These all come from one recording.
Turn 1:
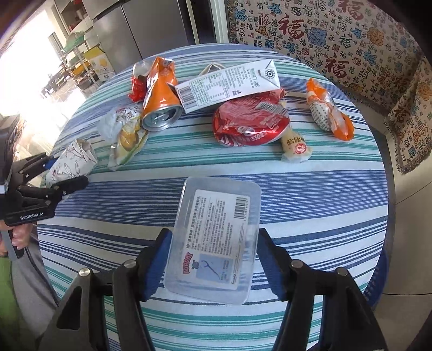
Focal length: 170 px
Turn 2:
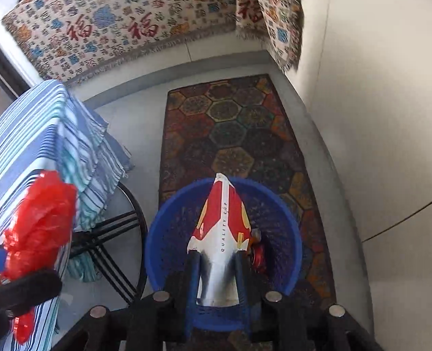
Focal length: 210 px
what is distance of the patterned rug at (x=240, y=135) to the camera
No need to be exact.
28 inches.

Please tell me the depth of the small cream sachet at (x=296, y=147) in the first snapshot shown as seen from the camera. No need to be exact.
6 inches.

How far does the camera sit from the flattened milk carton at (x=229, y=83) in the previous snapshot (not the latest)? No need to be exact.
6 inches.

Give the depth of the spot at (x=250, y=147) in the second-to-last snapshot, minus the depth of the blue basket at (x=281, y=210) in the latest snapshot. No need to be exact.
-6 inches.

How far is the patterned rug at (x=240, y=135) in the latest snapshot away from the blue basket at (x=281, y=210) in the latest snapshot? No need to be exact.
18 inches.

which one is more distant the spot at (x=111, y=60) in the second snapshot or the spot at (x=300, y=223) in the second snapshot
The spot at (x=111, y=60) in the second snapshot.

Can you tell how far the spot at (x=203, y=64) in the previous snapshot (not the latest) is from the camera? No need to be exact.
11 inches.

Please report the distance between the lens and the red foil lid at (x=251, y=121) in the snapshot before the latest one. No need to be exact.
5 inches.

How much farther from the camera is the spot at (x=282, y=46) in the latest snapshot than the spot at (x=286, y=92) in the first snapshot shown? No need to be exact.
13 inches.

